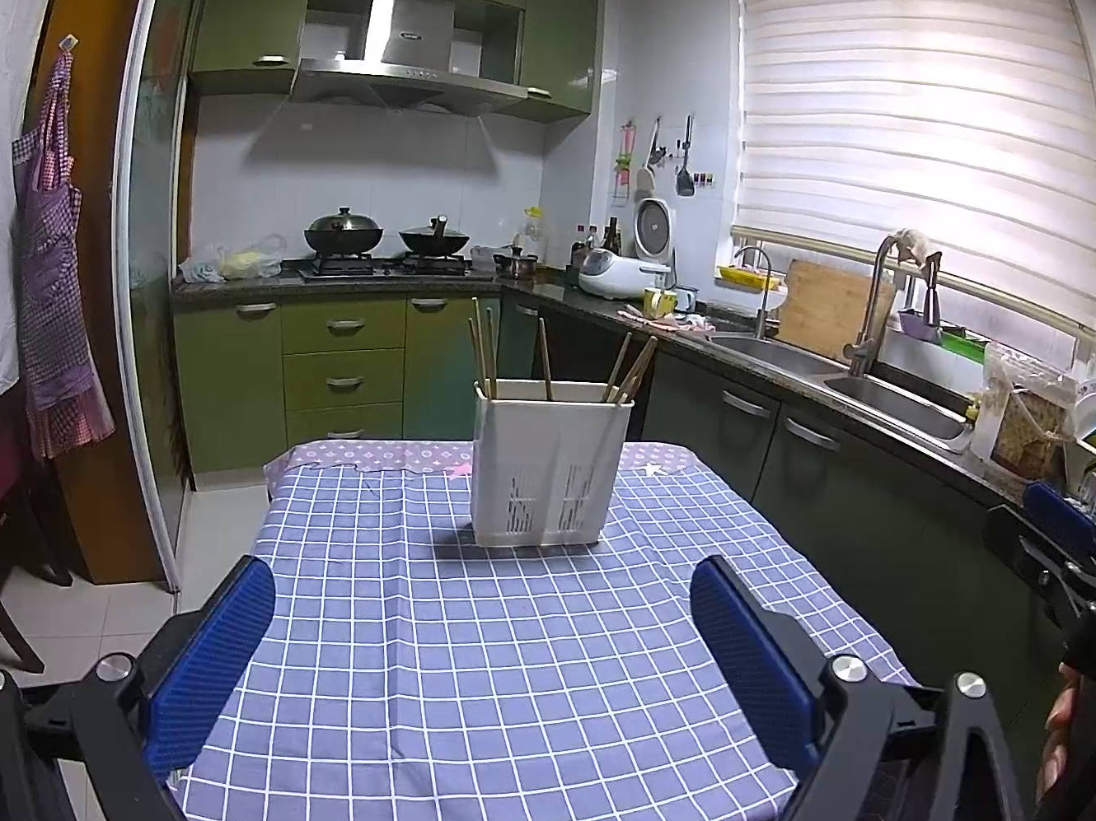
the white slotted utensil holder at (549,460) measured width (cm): 14
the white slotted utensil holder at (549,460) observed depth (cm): 47
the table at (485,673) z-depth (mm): 349
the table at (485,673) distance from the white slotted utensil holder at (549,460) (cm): 20
